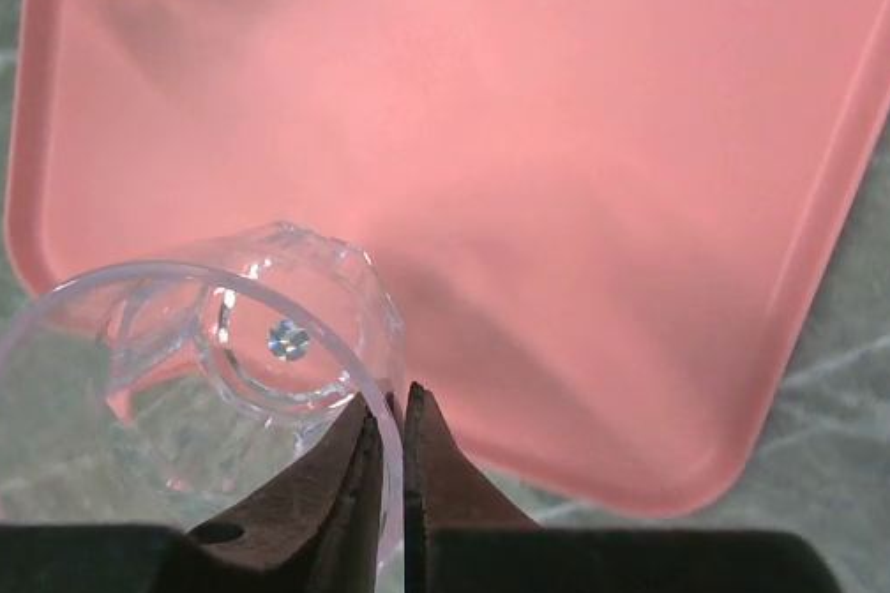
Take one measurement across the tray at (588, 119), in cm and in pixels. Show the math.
Real span ≈ 32.0 cm
Edges: (7, 206), (848, 206)
Span in the image = 848 - 7 = 841 px
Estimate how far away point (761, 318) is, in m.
0.230
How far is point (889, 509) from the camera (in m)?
0.235
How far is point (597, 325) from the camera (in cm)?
24.6
